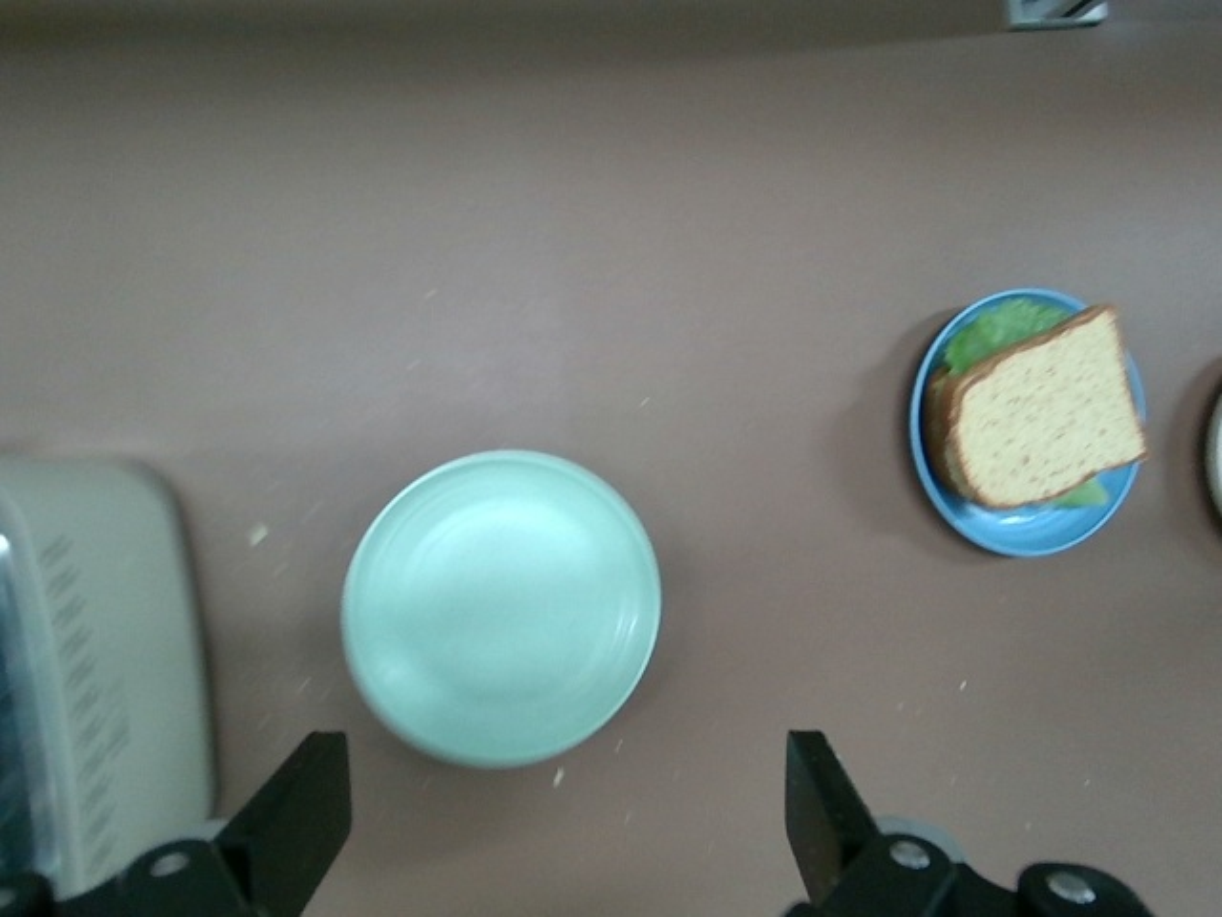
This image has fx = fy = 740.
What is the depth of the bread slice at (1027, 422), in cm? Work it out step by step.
Actual size ~ 14.5 cm
Opposite edges: (934, 464), (1128, 378)
Size in pixels = sqrt((1128 - 934)**2 + (464 - 378)**2) = 212 px
Distance from the camera = focal length * actual size / size in pixels = 740 * 14.5 / 212 = 50.6 cm
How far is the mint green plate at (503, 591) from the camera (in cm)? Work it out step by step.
Actual size ~ 20.3 cm
Opposite edges: (502, 451), (502, 767)
Size in pixels = 767 - 451 = 316 px
Distance from the camera = focal length * actual size / size in pixels = 740 * 20.3 / 316 = 47.5 cm
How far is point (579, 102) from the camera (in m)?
0.504
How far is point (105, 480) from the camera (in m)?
0.386
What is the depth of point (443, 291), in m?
0.488
